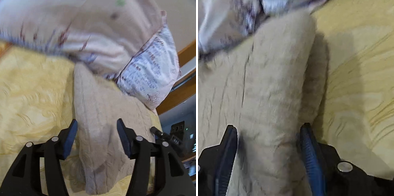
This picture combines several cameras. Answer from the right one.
lens-to-pixel <322, 2> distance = 21 cm
depth margin pixel <267, 36> over pixel <249, 143> = 4 cm
pixel <279, 45> depth (from camera) = 15 cm
depth of pixel <346, 11> = 19 cm
camera range to pixel <316, 113> = 16 cm
